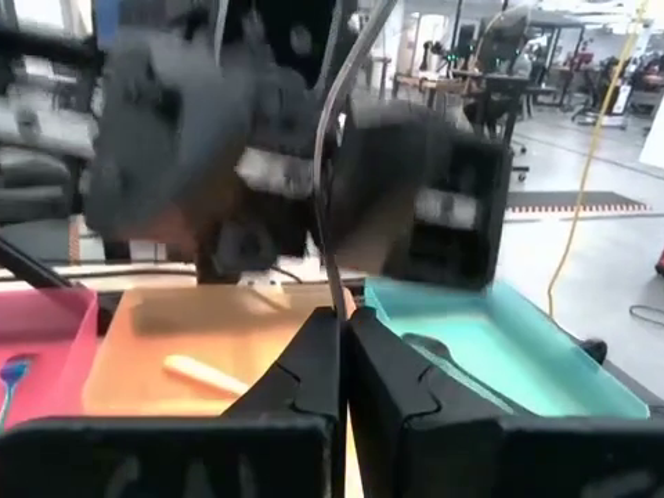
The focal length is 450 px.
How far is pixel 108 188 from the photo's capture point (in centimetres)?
12.0

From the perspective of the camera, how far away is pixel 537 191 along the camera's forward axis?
453.5 centimetres

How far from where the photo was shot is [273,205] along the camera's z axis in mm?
153

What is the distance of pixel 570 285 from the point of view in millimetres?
3007

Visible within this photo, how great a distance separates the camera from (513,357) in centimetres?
55.6

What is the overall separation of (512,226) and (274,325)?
3680 mm

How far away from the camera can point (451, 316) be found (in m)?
0.63

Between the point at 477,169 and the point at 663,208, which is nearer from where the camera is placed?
the point at 477,169

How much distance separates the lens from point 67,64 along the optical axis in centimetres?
13.3

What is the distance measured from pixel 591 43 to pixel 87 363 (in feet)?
20.07

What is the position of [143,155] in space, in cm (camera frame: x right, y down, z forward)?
(-5.2, -2.6, 11.9)

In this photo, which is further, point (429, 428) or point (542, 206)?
point (542, 206)

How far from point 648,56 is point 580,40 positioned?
30.19 inches

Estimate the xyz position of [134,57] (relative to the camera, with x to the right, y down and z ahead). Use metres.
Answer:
(-0.053, -0.052, 0.117)

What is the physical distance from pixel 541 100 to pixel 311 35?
5958 mm

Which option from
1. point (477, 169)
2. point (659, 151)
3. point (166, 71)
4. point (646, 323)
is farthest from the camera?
point (659, 151)

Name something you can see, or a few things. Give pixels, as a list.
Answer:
- dark fork (426, 345)

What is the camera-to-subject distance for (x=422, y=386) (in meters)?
0.07
